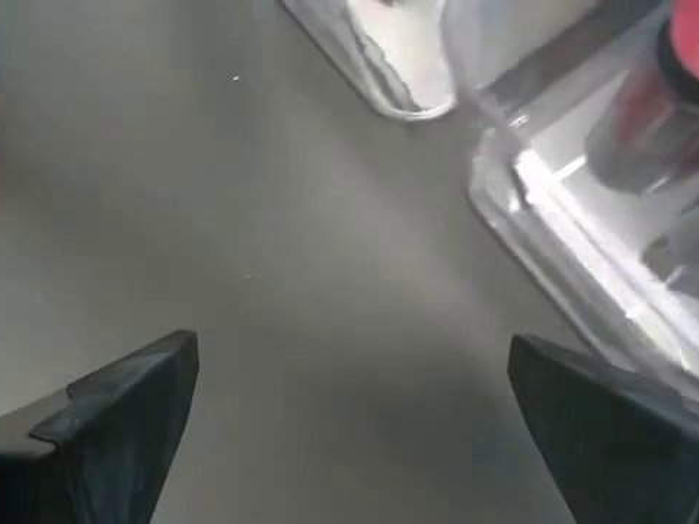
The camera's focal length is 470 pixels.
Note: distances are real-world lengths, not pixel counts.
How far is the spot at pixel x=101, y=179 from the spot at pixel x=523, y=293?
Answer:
about 0.230 m
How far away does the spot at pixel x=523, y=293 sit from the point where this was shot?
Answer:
about 0.210 m
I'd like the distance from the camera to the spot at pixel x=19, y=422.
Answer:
about 0.059 m
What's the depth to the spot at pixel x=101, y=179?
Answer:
about 0.259 m
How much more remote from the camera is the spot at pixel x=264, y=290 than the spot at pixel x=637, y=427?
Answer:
about 0.156 m
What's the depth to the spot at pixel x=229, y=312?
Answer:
about 0.231 m
